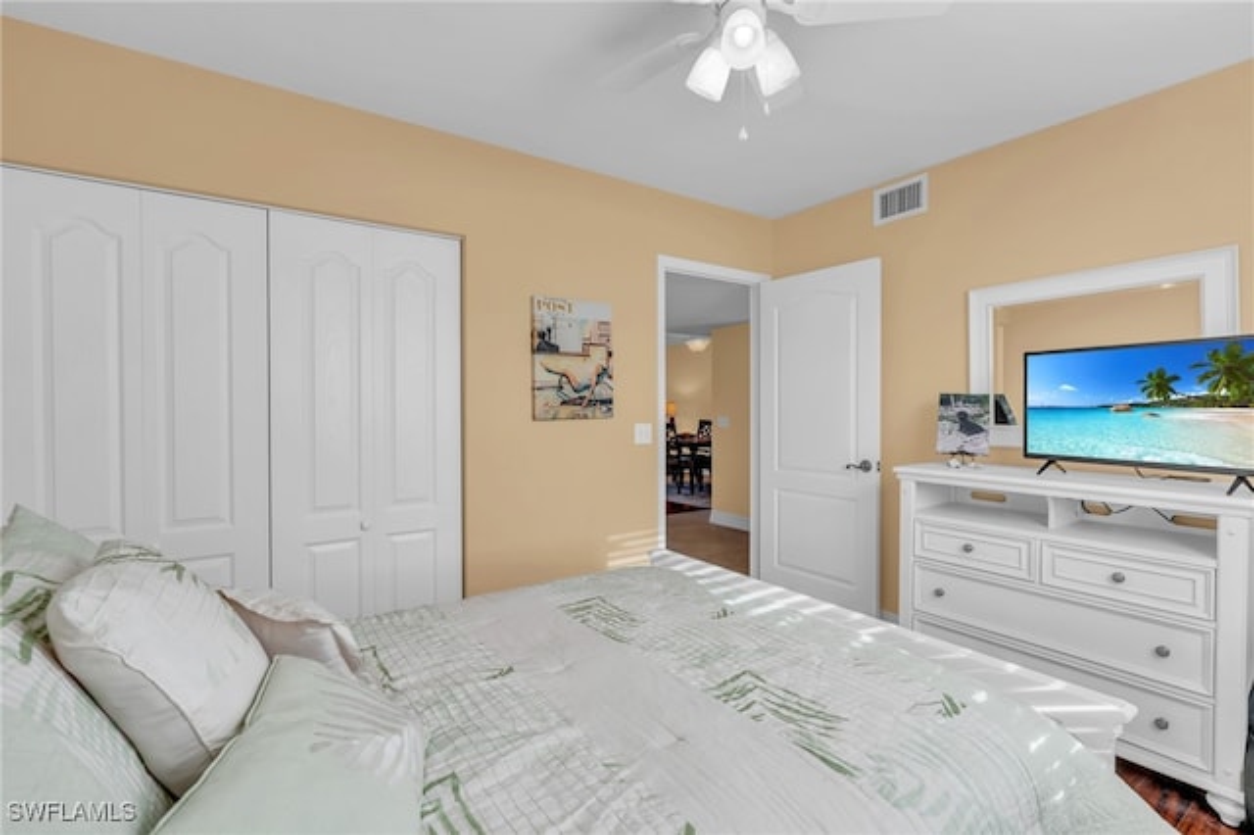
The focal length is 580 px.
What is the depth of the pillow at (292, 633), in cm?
115.3
